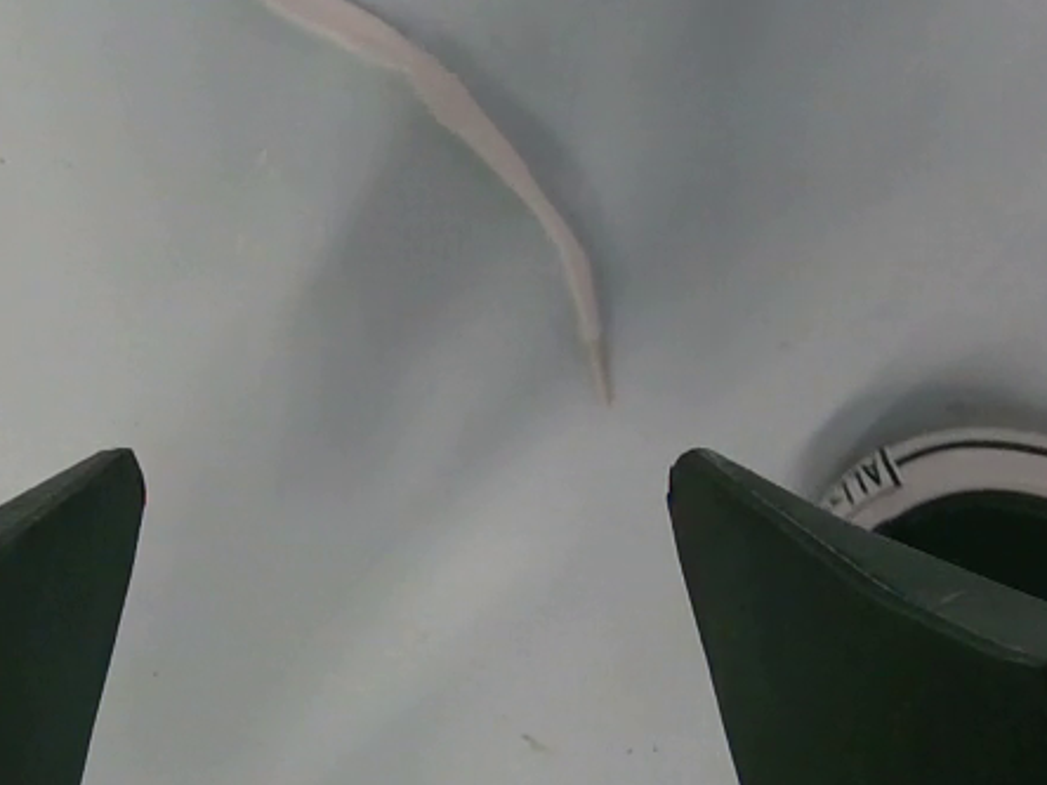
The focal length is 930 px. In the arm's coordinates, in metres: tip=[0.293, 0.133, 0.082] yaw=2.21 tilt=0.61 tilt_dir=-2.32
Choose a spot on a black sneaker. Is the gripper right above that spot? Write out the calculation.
Black sneaker: at (1041, 515)
Going straight down, the gripper lands at: (440, 355)
Offset right in the picture: about 0.117 m
Offset up in the picture: about -0.020 m
Picture right, in the arm's axes = (cos(yaw), sin(yaw)) = (cos(2.21), sin(2.21)) = (-0.597, 0.803)
Picture up, in the arm's axes = (-sin(yaw), cos(yaw)) = (-0.803, -0.597)
Move = offset right * picture right + offset up * picture up = 0.117 * (-0.597, 0.803) + (-0.020) * (-0.803, -0.597) = (-0.054, 0.106) m
Target = tip + move = (0.293, 0.133) + (-0.054, 0.106) = (0.239, 0.239) m
Distance to move = sqrt((-0.054)^2 + 0.106^2) = 0.119 m
Lined up (within 0.02 m)? 0.119 >= 0.02, so no
